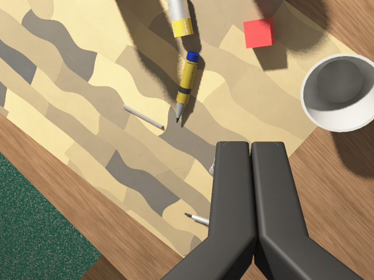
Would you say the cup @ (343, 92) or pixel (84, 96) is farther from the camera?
pixel (84, 96)

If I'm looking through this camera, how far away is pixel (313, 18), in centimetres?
42

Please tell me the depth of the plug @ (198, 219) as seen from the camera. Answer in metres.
0.57

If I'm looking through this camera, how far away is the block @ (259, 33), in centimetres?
41

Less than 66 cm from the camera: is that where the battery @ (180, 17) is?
Yes

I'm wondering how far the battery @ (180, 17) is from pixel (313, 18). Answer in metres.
0.17

